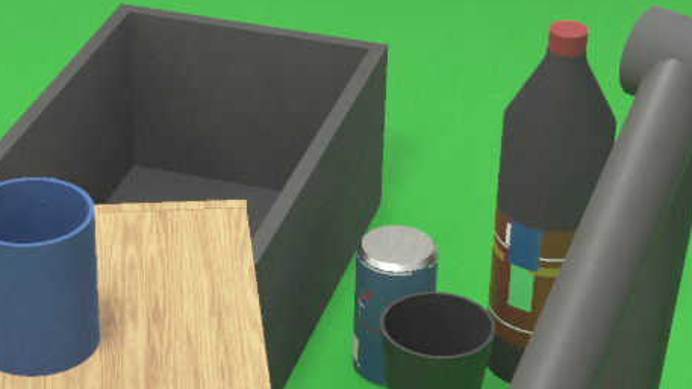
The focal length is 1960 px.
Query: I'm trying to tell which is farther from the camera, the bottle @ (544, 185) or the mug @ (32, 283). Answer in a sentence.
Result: The bottle is farther.
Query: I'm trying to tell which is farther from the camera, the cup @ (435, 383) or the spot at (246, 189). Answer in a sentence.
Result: The spot at (246, 189) is farther.
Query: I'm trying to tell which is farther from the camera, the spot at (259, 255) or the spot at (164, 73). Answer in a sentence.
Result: The spot at (164, 73) is farther.
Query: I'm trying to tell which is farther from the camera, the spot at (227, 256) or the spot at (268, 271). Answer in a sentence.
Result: The spot at (268, 271) is farther.
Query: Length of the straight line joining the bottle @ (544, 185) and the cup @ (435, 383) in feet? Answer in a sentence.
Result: They're about 0.6 ft apart.
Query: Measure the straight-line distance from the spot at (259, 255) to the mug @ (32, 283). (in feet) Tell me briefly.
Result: About 1.3 ft, straight-line.
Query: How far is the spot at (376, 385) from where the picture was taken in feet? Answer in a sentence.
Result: It's 5.3 ft away.
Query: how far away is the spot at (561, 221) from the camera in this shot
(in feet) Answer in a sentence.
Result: Its depth is about 5.1 ft.
